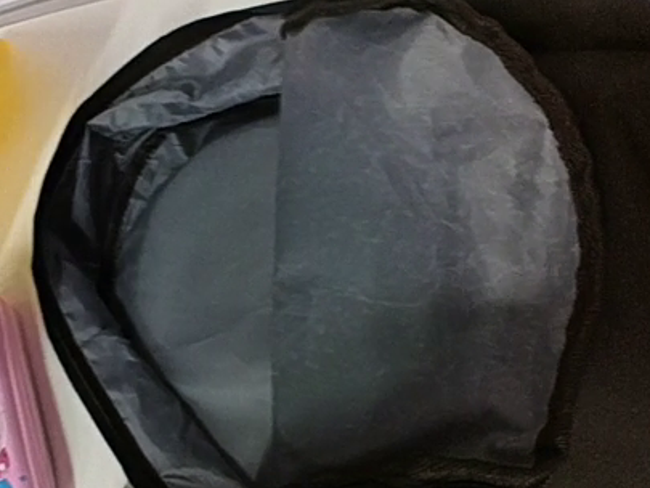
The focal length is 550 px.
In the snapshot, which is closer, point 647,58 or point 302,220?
point 647,58

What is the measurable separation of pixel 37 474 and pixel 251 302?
0.722ft

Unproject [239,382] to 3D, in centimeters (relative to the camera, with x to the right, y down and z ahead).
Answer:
(-4.8, 7.9, 30.7)

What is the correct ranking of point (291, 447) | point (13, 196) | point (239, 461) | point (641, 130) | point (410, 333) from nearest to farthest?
1. point (641, 130)
2. point (410, 333)
3. point (291, 447)
4. point (239, 461)
5. point (13, 196)

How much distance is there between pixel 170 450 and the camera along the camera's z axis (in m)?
0.302

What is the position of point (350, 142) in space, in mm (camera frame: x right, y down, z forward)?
(10, -40, 213)

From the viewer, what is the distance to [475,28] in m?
0.171

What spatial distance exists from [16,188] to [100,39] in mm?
168

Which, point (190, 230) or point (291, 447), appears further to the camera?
point (190, 230)

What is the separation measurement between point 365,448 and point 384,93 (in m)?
0.138

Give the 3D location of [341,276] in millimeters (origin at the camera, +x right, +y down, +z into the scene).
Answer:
(6, 13, 223)

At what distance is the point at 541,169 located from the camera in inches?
6.66

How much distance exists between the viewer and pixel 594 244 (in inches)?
6.16

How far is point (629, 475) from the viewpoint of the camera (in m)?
0.174

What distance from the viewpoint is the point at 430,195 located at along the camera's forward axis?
0.635 feet

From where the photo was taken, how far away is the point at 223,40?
31.1 centimetres

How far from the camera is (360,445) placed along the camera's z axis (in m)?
0.213

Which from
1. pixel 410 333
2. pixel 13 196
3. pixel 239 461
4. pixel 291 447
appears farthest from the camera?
pixel 13 196

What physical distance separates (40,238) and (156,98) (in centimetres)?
12.3

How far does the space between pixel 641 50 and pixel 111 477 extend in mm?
403

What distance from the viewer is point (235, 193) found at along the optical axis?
0.330m

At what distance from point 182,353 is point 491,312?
209mm

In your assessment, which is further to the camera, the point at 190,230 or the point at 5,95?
the point at 5,95
